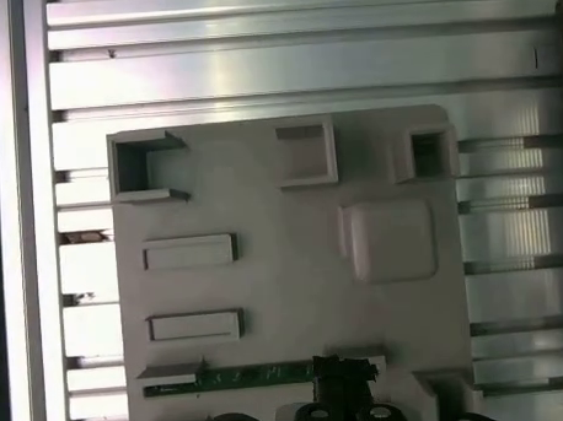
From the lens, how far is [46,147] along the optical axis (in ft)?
1.055

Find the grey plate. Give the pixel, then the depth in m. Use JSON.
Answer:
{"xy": [289, 262], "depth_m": 0.307}

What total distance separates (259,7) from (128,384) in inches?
10.07

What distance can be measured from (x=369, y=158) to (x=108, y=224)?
17.2 cm

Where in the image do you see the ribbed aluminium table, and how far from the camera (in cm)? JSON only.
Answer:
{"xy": [289, 15], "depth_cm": 31.6}

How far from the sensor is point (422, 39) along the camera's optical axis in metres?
0.312

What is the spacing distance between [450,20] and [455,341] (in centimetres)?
21.0

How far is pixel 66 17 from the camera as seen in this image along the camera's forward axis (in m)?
0.323

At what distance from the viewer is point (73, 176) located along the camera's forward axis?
32.4cm

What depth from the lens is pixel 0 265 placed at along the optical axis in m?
1.165

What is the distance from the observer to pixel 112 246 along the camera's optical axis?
31.8 cm

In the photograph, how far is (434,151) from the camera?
28.9 cm

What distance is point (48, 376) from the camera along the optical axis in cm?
32.1

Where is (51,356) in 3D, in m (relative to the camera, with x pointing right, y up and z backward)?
(-0.147, -0.093, -0.321)

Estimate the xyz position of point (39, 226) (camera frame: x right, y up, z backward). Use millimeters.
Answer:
(-155, -10, -322)

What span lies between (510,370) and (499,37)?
0.717 feet
